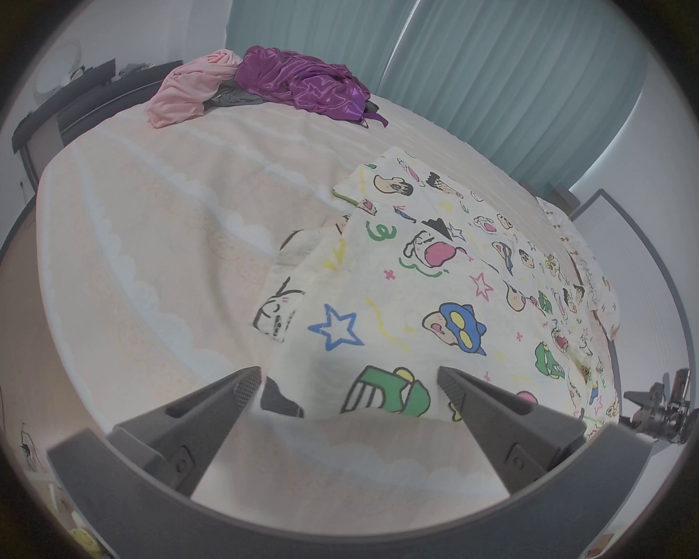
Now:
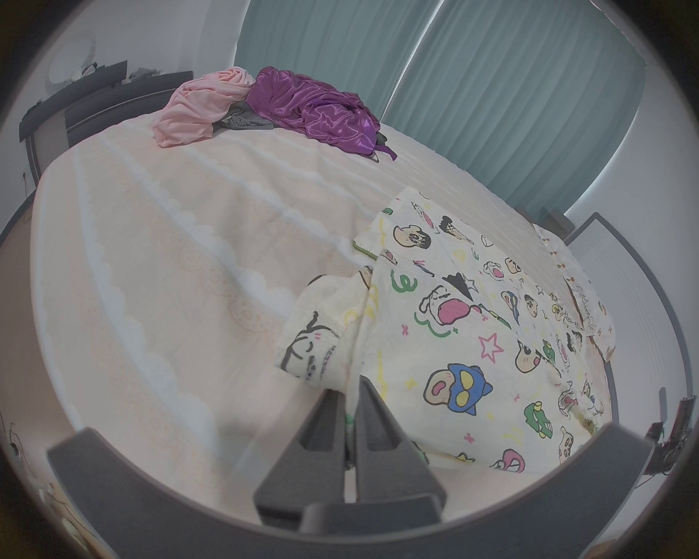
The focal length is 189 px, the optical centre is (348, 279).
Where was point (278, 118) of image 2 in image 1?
[267, 92]
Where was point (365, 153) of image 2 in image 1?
[354, 119]
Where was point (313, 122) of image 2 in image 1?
[301, 93]
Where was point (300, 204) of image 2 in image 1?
[282, 160]
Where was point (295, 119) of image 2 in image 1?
[284, 93]
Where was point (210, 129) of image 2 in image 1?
[202, 107]
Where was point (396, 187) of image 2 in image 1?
[384, 148]
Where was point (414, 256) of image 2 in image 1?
[394, 201]
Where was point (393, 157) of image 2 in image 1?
[384, 124]
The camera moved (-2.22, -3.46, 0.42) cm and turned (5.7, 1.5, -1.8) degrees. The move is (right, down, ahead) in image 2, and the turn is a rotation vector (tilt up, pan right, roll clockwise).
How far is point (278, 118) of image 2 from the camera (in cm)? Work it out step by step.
In image 1: (267, 92)
Lens distortion: too large to triangulate
Depth ≈ 30.3 cm
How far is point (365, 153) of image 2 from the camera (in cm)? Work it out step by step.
In image 1: (354, 119)
Lens distortion: too large to triangulate
Depth ≈ 33.2 cm
